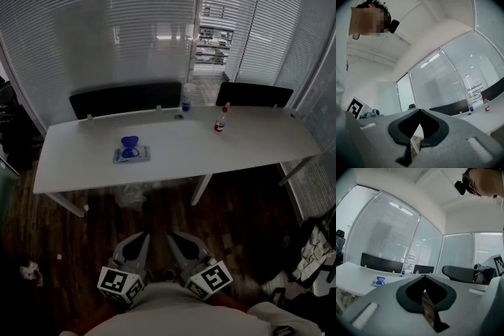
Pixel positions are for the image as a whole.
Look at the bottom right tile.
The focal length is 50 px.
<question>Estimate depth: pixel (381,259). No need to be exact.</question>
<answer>74 cm, roughly.</answer>
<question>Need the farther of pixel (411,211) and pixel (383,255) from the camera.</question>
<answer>Pixel (411,211) is the more distant one.</answer>
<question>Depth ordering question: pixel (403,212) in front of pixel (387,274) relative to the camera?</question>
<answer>no</answer>
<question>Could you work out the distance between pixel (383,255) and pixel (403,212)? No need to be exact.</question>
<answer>roughly 97 cm</answer>
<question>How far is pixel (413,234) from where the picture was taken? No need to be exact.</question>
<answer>The camera is 111 cm from pixel (413,234).</answer>
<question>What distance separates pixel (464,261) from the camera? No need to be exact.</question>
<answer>Roughly 110 cm from the viewpoint.</answer>
